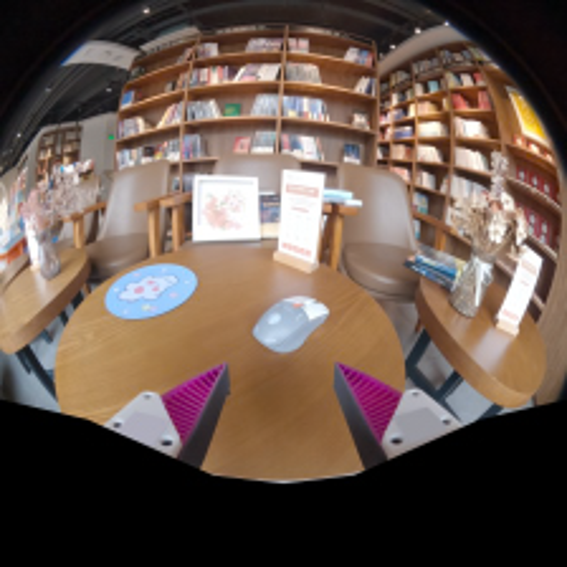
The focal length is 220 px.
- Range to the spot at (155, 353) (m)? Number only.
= 0.25
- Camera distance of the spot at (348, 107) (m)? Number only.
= 1.58
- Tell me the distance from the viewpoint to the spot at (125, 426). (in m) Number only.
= 0.06
